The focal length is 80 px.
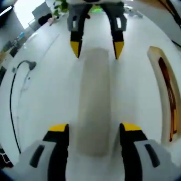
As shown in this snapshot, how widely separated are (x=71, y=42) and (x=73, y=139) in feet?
0.631

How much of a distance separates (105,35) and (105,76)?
16.9cm

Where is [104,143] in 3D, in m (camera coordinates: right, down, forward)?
(0.023, 0.090, 0.111)

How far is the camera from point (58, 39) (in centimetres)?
26.8

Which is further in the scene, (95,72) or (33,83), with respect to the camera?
(33,83)

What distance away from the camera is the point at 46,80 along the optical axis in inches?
7.32

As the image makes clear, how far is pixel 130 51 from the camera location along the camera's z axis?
0.566 feet

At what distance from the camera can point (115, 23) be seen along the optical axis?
0.099m

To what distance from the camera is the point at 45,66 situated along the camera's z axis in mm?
211

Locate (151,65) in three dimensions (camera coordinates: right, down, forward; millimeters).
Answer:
(152, -63, 146)

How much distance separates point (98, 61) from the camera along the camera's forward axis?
174 millimetres

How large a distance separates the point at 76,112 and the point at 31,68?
23.9 cm

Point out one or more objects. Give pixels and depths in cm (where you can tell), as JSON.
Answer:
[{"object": "long translucent lid", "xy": [93, 102], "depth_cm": 14.2}, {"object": "white table", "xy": [47, 97], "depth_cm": 16.6}, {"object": "case", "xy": [168, 97]}]

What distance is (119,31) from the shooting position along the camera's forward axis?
4.37 inches

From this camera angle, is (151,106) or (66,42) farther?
(66,42)

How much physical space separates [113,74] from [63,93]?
0.112m

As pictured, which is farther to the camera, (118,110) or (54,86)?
(54,86)

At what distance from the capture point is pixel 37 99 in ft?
0.559
